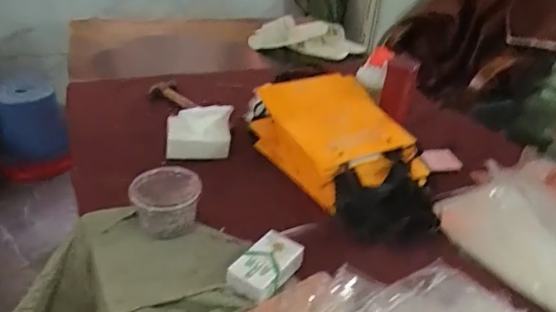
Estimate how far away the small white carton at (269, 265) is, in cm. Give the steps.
Endpoints: (238, 293), (292, 239)
Physical size: about 11.7 cm
Apparent size = sqrt((292 - 238)^2 + (293 - 239)^2) = 76 px
Focal length: about 460 px
Distance = focal length * physical size / apparent size = 460 * 11.7 / 76 = 70.8 cm
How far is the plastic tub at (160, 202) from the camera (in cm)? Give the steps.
Endpoints: (127, 193), (201, 193)
Physical size: about 12.6 cm
Apparent size = 201 - 127 = 74 px
Distance = focal length * physical size / apparent size = 460 * 12.6 / 74 = 78.3 cm
